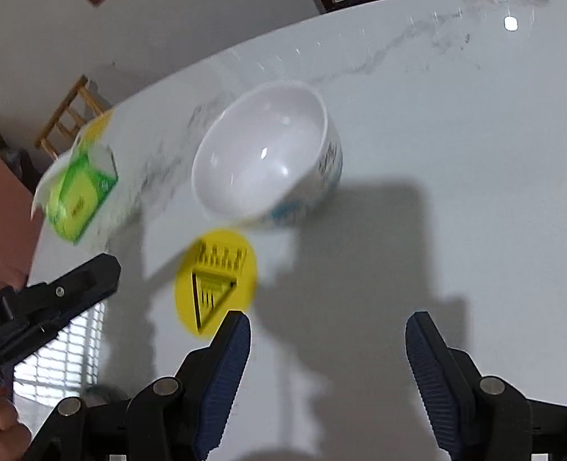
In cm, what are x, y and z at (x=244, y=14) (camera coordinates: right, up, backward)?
(-14.3, 67.2, -93.3)

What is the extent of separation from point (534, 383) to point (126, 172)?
52.6cm

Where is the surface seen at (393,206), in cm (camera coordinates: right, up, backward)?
(7.6, 1.7, -23.2)

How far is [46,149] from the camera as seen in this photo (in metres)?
1.30

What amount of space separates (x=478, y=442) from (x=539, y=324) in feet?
0.47

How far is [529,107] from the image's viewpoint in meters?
0.20

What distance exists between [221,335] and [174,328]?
22.6 centimetres

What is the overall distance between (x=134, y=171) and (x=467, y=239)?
0.43 meters

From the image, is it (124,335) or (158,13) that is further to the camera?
(158,13)

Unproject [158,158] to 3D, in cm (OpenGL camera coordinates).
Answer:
(-16.6, 9.3, -43.0)

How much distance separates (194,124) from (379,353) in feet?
1.12

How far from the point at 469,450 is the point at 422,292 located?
0.15 metres

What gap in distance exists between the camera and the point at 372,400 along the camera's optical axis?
0.19 m

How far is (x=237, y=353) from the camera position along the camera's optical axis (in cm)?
10.4

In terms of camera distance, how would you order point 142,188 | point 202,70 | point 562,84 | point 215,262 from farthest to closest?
1. point 202,70
2. point 142,188
3. point 215,262
4. point 562,84

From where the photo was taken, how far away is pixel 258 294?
0.875 ft

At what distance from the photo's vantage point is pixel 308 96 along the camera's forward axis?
23.5 cm

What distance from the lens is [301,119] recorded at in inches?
10.55

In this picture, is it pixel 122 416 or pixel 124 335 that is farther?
pixel 124 335

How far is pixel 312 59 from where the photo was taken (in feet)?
1.11

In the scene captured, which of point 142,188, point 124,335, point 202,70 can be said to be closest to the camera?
point 124,335

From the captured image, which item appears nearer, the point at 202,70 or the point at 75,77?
the point at 202,70

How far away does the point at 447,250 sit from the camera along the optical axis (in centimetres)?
20.1
